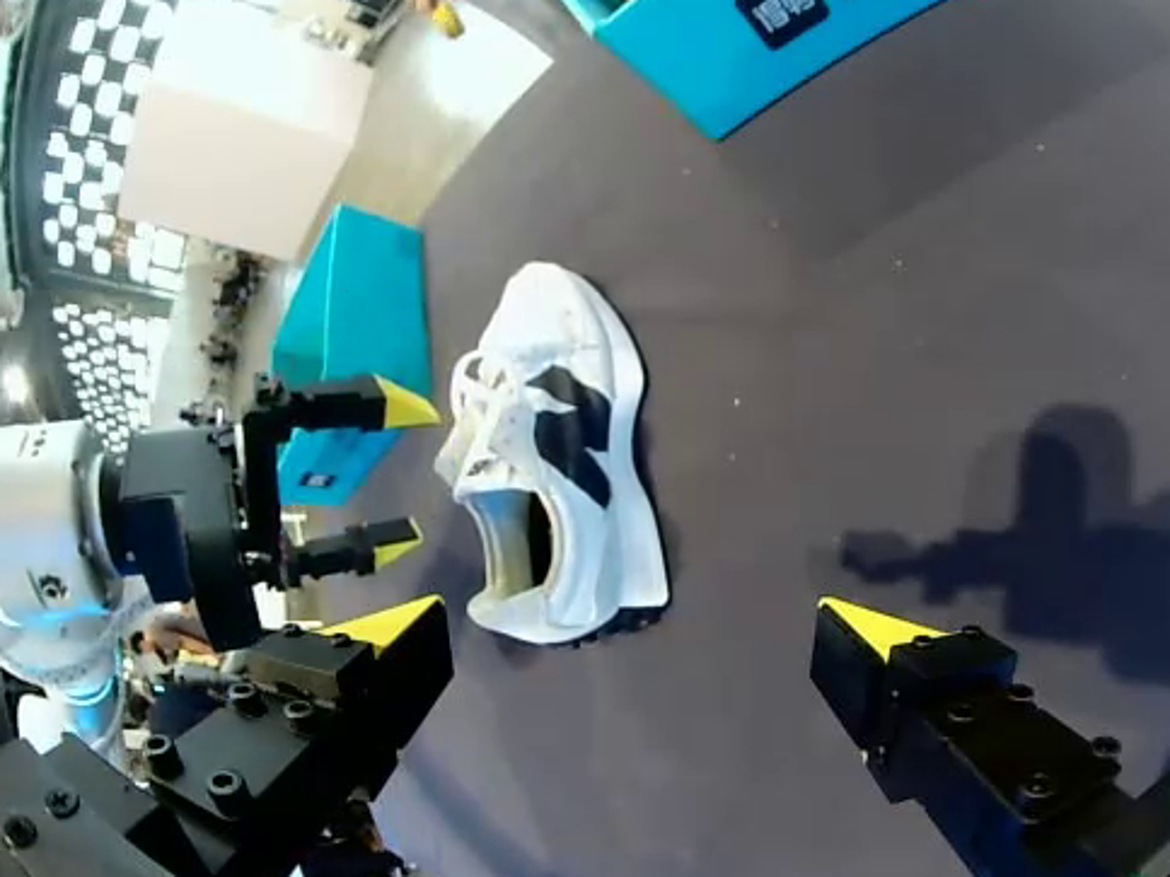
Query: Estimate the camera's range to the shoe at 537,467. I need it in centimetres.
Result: 29.3 centimetres
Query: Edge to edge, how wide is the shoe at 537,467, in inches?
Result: 5.3 inches
